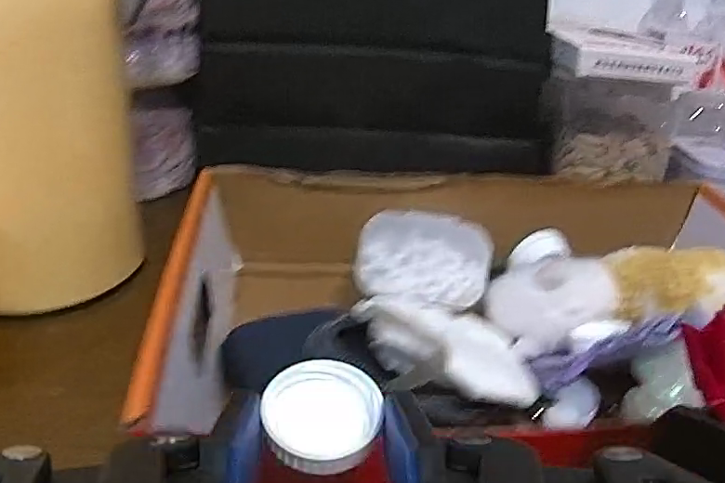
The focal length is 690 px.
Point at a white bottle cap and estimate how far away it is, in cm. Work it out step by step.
Pixel: (322, 416)
Endpoints: (322, 359), (322, 476)
Size in pixels = 476 - 359 = 117 px
Real size ~ 2.7 cm
Distance = focal length * real size / size in pixels = 690 * 2.7 / 117 = 15.9 cm
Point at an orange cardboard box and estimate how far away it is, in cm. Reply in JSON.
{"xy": [173, 319], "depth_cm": 26.7}
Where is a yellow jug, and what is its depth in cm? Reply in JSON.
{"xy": [19, 96], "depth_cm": 33.4}
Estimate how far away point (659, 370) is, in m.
0.252
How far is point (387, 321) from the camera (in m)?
0.290
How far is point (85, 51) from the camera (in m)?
0.351
